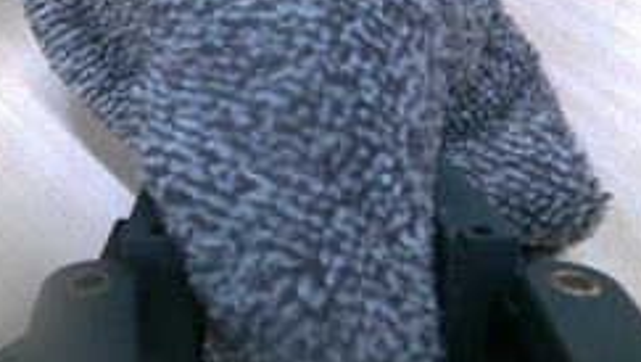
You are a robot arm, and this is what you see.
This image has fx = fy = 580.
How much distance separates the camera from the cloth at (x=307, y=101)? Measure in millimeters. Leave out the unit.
70
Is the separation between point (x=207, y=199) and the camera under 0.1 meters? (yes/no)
Yes.
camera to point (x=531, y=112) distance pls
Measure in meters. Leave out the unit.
0.105
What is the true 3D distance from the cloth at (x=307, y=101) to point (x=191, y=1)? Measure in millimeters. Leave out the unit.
21
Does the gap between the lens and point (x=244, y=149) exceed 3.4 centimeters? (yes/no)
Yes.
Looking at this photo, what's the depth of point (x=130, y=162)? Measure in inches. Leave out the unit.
4.5
